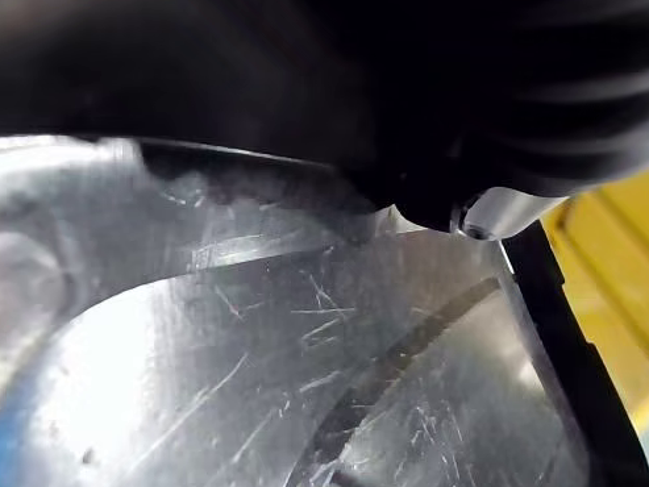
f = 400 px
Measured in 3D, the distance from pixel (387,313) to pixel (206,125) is 6 centimetres.
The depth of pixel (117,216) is 9 centimetres.
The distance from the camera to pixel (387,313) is 11 centimetres.
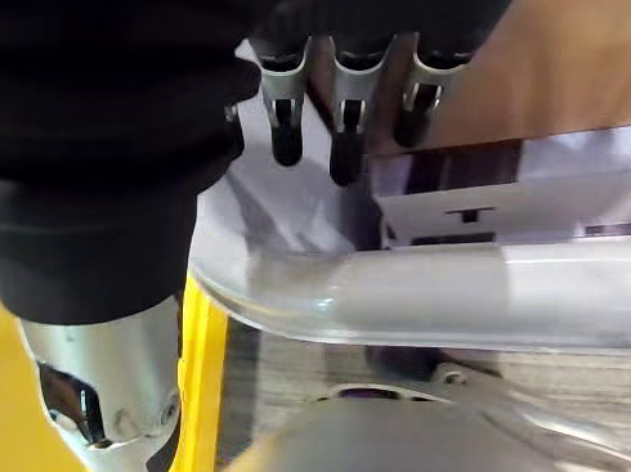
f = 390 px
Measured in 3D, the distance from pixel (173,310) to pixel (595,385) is 60 centimetres.
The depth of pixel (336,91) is 14 centimetres.
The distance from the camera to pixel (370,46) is 12 centimetres.
